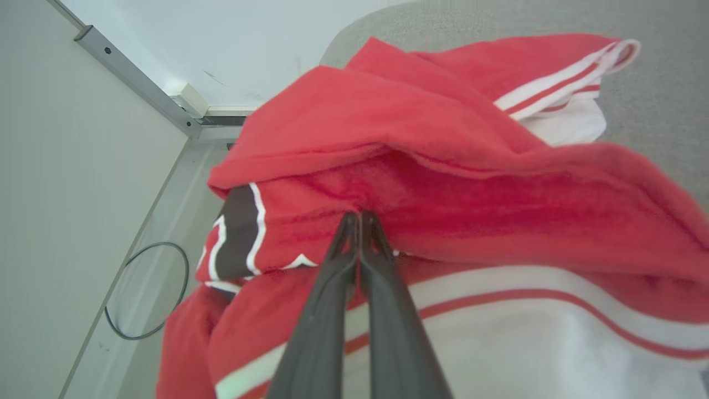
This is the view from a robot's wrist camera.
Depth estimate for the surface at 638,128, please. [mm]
153 mm.
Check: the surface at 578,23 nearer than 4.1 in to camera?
No.
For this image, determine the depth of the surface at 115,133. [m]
0.555 m.
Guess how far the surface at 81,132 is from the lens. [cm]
49.8 cm.
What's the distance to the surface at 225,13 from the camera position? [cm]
45.6 cm.
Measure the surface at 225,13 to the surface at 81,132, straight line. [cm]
37.0 cm.
